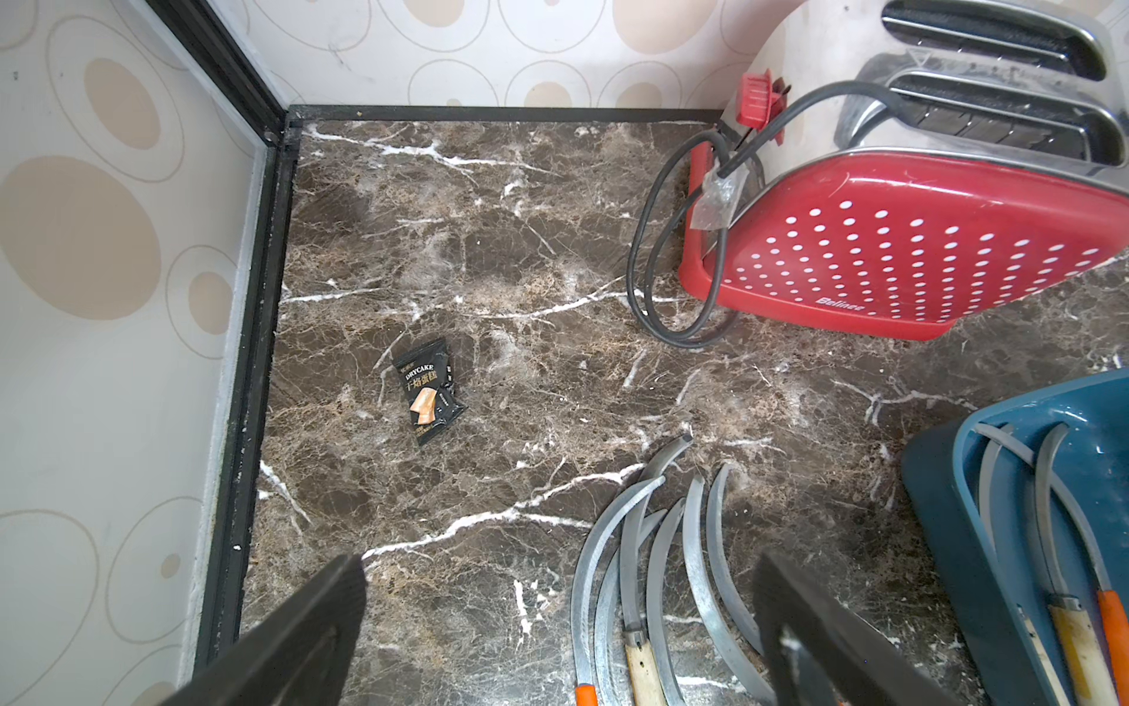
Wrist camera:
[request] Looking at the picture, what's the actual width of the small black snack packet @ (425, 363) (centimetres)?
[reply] approximately 4.1 cm
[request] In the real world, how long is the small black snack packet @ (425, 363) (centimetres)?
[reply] approximately 7.7 cm
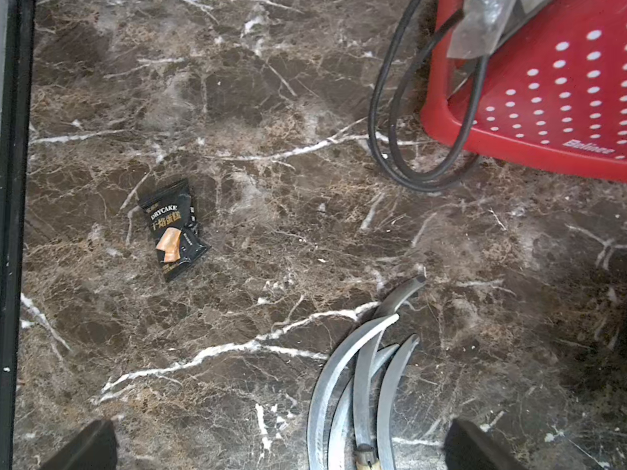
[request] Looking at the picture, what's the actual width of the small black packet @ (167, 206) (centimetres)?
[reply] approximately 4.2 cm
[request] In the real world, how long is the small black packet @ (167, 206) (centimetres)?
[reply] approximately 7.5 cm
